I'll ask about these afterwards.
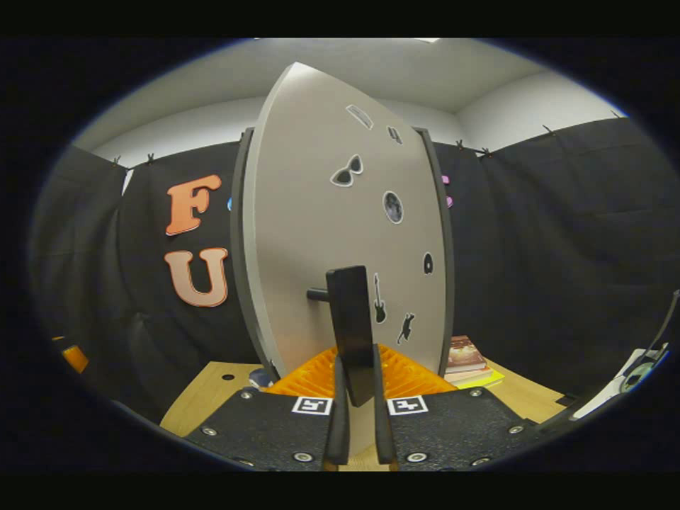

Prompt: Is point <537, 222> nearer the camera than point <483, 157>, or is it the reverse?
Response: point <537, 222>

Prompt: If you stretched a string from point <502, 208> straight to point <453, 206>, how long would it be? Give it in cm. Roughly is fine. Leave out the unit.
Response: 9

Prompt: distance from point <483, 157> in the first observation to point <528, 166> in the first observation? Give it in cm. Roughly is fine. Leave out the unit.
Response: 8

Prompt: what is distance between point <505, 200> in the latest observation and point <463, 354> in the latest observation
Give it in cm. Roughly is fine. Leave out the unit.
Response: 27

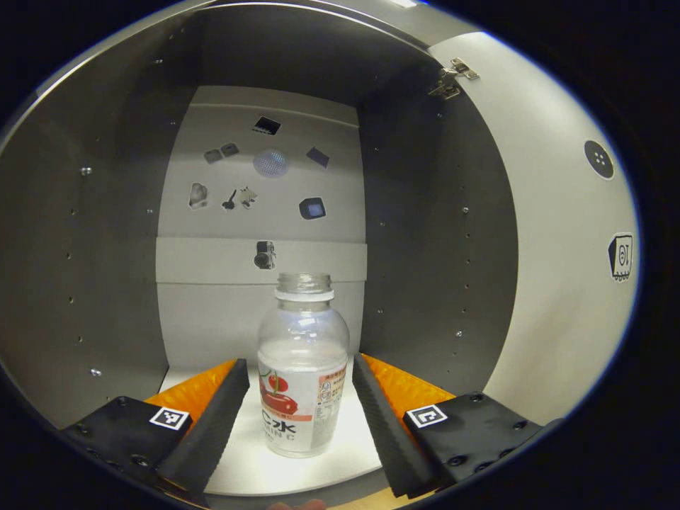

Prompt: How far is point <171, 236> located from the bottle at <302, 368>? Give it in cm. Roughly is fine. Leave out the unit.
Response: 28

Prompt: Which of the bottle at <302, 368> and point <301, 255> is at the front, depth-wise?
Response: bottle at <302, 368>

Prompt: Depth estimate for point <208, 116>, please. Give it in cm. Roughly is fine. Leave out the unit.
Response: 29

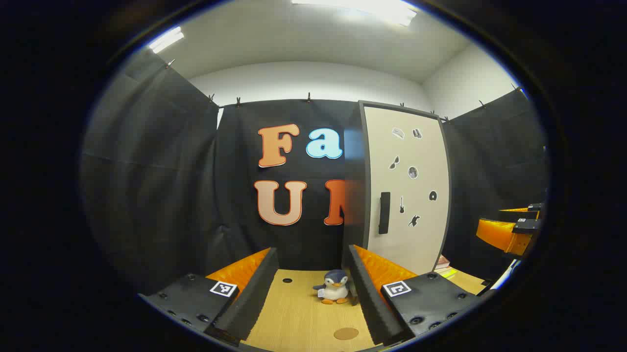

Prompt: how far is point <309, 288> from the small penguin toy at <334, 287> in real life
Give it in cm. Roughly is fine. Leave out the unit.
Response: 23

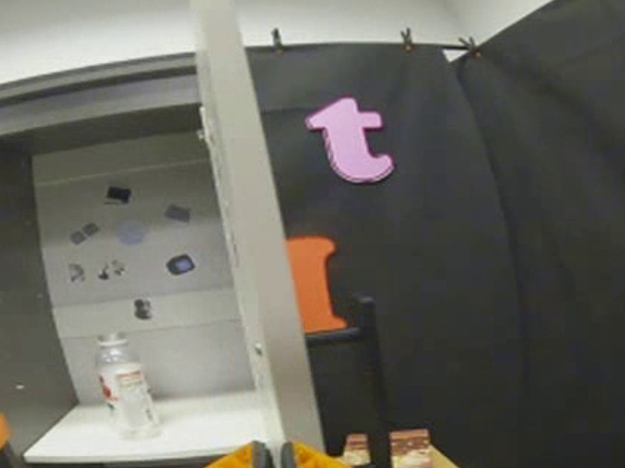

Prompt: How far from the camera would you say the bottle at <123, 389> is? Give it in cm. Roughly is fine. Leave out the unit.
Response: 18

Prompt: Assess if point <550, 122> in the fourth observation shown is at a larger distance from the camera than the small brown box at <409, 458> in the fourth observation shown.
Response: Yep.

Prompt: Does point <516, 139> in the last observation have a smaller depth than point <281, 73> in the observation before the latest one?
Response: Yep.

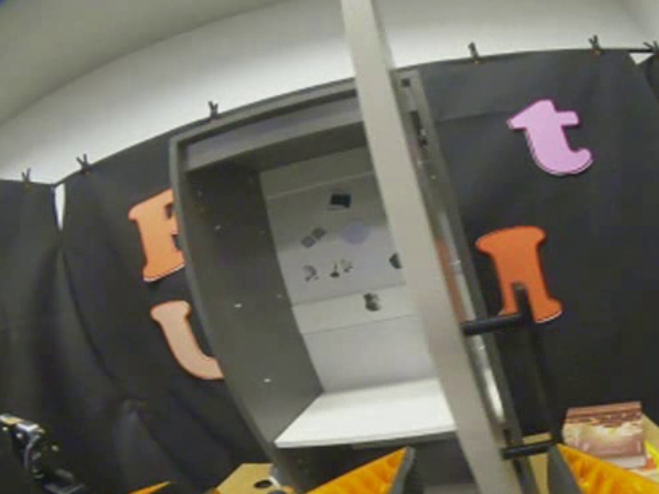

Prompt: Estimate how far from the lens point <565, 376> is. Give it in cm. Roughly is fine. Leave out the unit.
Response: 27

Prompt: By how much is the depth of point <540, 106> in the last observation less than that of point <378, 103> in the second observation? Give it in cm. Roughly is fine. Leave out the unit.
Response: 7

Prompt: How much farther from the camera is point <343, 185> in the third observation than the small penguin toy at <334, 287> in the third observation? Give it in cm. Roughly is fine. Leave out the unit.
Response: 42

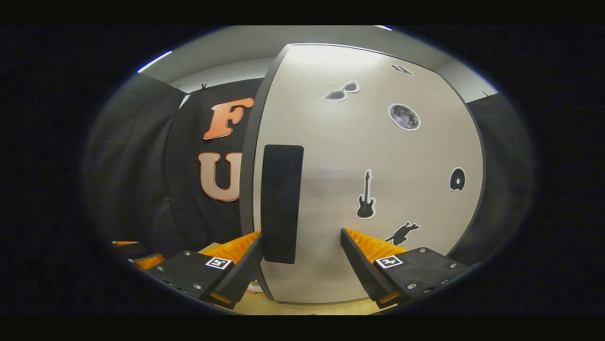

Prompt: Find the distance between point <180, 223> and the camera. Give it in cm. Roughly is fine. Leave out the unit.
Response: 57

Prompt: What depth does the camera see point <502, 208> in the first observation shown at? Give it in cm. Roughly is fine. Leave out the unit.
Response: 28

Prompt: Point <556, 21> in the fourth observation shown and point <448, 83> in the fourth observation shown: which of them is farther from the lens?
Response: point <448, 83> in the fourth observation shown

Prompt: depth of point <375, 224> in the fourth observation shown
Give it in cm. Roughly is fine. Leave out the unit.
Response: 33

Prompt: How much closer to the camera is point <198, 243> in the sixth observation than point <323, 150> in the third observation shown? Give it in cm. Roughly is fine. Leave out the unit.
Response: 41

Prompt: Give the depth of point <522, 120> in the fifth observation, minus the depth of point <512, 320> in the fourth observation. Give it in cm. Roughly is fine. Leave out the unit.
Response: -5

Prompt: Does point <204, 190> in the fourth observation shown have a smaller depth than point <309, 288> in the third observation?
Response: Yep.

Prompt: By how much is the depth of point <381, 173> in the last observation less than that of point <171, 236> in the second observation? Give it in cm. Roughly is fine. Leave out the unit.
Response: 12

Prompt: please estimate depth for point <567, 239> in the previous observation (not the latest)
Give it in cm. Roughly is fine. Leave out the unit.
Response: 28

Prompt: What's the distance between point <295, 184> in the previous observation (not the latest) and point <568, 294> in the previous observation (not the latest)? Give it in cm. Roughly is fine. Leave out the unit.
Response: 22

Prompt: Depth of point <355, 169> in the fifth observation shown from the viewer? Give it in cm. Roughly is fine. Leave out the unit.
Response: 28

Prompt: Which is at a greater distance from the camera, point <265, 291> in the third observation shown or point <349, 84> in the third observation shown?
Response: point <349, 84> in the third observation shown

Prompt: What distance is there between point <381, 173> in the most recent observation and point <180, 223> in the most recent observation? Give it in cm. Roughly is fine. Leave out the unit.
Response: 91

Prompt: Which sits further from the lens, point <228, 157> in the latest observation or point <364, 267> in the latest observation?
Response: point <228, 157> in the latest observation

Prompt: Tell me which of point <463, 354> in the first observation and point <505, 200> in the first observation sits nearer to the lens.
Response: point <463, 354> in the first observation

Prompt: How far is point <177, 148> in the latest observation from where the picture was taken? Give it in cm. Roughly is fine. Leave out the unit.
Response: 59

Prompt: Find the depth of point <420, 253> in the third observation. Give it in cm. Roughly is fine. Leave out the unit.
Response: 44

